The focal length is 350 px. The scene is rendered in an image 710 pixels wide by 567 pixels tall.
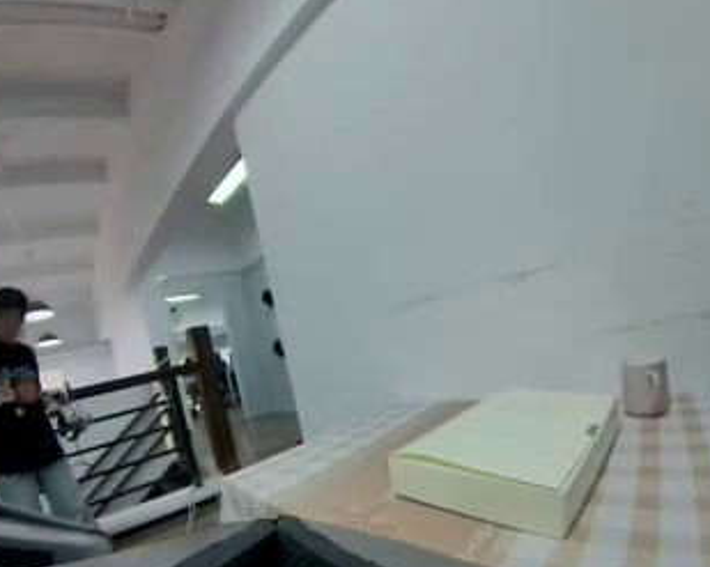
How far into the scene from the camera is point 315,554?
0.07 meters

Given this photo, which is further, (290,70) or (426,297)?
(290,70)

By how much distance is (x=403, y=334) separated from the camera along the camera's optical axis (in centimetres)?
103.5

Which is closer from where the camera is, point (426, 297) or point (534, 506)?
point (534, 506)

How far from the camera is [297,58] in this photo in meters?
1.26

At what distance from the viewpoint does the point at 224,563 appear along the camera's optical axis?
0.192ft

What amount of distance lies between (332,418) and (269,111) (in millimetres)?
1291

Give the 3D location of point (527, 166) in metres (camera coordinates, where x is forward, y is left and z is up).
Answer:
(0.778, -0.388, 0.267)

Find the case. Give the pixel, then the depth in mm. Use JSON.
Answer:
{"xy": [511, 455], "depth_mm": 386}

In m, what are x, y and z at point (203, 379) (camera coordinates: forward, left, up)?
(2.287, 1.092, -0.688)

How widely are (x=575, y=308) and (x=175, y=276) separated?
4.92 m

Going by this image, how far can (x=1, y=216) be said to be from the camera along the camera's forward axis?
3228 mm

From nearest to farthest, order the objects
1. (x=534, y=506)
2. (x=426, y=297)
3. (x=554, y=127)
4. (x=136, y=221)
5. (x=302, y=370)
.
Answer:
(x=534, y=506) < (x=554, y=127) < (x=426, y=297) < (x=302, y=370) < (x=136, y=221)

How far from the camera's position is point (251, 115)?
1.51m

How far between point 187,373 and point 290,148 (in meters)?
1.76

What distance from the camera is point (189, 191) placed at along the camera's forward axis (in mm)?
2194

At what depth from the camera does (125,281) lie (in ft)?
11.82

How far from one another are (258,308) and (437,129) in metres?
4.50
